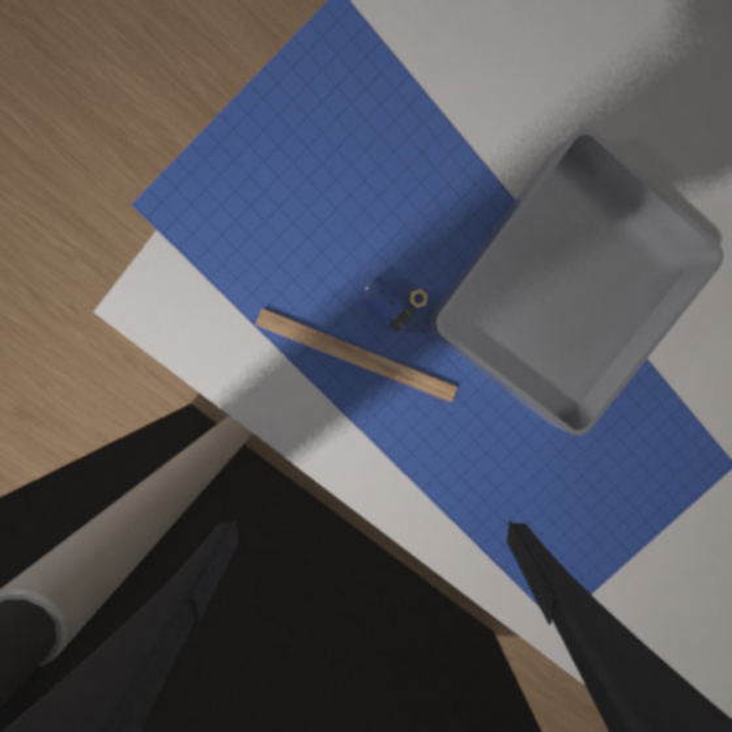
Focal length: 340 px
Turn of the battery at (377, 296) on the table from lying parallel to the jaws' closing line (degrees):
46
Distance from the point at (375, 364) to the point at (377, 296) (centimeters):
7
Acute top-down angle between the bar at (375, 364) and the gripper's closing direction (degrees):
23
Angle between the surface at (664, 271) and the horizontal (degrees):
0
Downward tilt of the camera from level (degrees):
83
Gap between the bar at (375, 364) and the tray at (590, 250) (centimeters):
3
